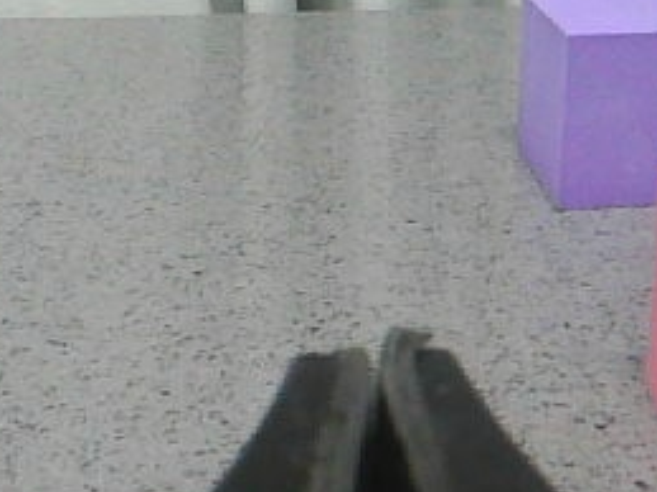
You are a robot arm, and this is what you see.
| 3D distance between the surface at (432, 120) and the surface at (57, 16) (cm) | 25 |
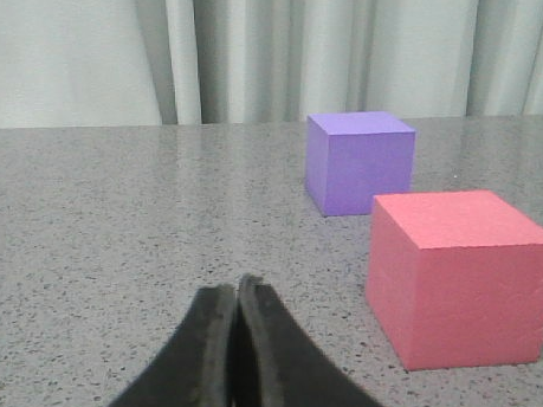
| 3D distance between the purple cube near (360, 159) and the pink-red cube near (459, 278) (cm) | 17 |
